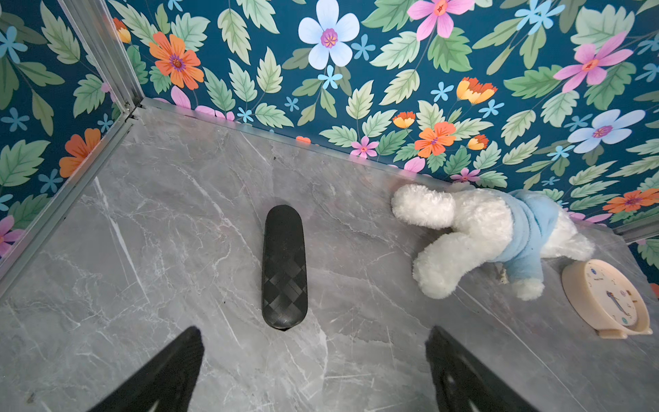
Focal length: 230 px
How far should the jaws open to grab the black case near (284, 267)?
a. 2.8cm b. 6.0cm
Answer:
b
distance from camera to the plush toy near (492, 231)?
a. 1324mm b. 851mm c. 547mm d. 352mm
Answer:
d
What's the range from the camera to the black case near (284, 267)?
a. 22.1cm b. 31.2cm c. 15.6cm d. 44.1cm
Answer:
b
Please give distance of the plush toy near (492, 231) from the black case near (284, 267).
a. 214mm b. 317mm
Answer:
b
